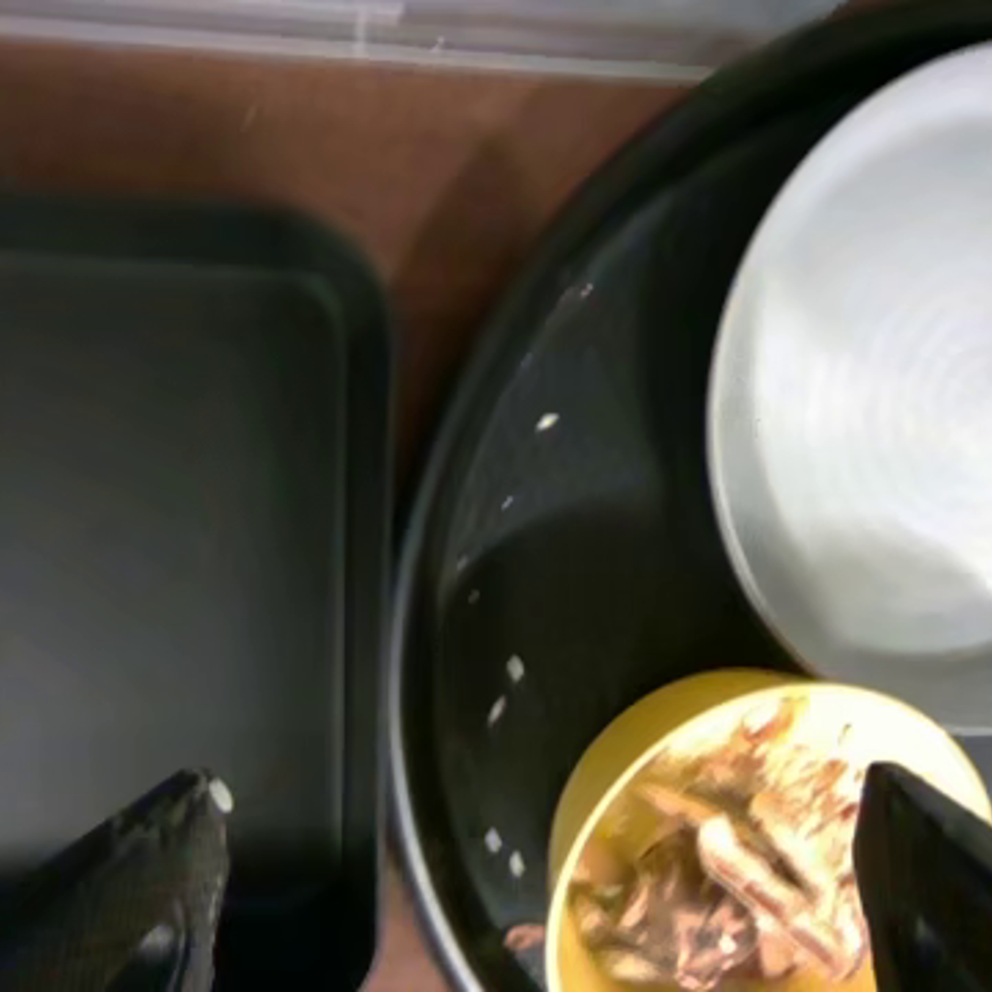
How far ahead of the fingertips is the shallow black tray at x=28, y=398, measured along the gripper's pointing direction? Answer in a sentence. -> The forward distance from the fingertips along the gripper's axis to the shallow black tray at x=28, y=398 is 13.2 cm.
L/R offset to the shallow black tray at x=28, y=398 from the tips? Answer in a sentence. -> The lateral offset of the shallow black tray at x=28, y=398 from the gripper fingertips is 12.4 cm to the left.
